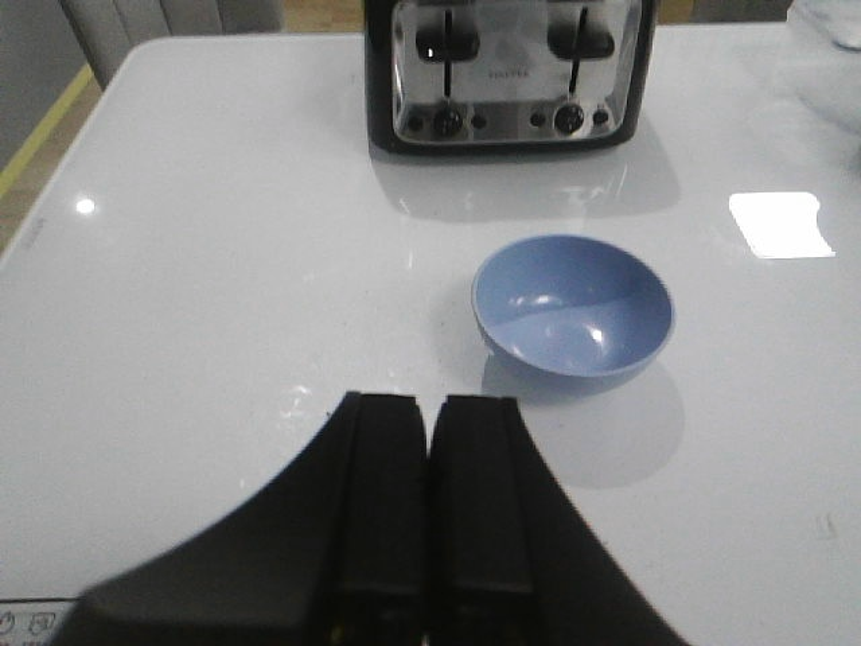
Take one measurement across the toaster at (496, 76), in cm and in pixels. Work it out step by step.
Actual span ≈ 25.6 cm
Edge pixels: (366, 76), (645, 76)
Apparent span = 645 - 366 = 279 px
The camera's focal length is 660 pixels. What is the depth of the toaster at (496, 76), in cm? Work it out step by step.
Distance = focal length * actual span / apparent span = 660 * 25.6 / 279 = 60.6 cm
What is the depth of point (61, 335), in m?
0.503
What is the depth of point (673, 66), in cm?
79.5
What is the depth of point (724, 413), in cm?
44.8
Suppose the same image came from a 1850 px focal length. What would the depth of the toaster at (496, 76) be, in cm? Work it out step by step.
Distance = focal length * actual span / apparent span = 1850 * 25.6 / 279 = 169.7 cm
